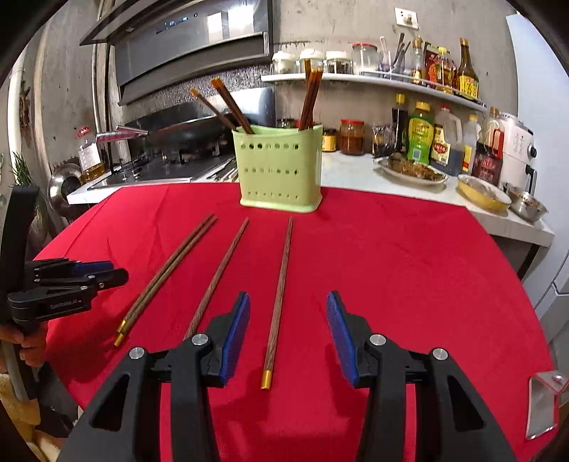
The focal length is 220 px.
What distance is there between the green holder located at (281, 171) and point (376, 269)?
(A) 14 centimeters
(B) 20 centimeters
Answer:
B
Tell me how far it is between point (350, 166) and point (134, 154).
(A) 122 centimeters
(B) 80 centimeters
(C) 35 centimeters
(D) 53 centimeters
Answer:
A
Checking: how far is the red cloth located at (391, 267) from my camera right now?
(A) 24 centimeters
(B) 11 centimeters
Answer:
A
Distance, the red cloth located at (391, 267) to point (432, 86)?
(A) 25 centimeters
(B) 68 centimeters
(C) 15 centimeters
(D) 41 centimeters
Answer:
B
